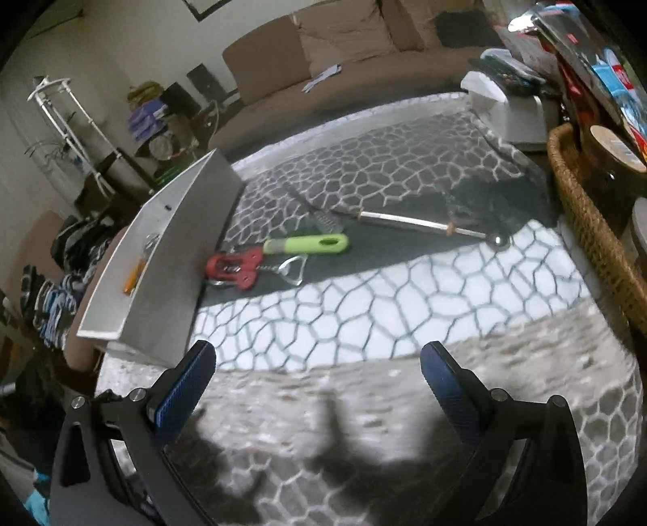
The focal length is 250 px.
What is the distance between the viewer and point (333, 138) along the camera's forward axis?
18.97 inches

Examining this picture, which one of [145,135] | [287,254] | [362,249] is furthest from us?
[145,135]

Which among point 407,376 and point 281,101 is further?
point 281,101

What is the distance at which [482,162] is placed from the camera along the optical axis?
0.267m

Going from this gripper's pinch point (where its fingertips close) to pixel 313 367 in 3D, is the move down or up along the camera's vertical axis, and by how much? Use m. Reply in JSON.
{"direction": "down", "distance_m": 0.055}

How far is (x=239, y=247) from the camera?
380 mm

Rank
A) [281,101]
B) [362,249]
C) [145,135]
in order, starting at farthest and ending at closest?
[145,135], [281,101], [362,249]

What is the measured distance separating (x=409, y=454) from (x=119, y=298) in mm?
618

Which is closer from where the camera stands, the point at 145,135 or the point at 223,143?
the point at 223,143

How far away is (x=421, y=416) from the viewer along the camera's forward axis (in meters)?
0.153

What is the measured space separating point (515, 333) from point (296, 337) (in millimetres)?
207

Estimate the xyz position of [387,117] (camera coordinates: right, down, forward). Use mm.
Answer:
(150, -322, 449)

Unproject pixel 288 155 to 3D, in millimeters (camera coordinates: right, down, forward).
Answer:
(-66, -256, 521)

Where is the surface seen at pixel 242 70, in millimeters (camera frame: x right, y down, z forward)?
(-504, -1326, 1224)

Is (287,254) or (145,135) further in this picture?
(145,135)

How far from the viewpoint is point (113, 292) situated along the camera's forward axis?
1.409ft

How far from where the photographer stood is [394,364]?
7.44 inches

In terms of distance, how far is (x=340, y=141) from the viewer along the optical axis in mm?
458

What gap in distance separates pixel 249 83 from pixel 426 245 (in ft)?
5.559

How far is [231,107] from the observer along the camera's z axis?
4.363 feet

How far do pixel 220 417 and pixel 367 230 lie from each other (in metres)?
0.272

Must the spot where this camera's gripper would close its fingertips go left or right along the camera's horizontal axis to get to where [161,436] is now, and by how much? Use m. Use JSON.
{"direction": "left", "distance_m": 0.052}

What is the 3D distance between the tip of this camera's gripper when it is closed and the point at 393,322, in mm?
107

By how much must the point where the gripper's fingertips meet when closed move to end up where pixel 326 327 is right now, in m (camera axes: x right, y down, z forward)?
(0.008, 0.021, 0.109)

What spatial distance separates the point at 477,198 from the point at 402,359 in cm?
20.4

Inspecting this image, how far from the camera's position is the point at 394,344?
0.653ft

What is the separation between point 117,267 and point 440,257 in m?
0.641
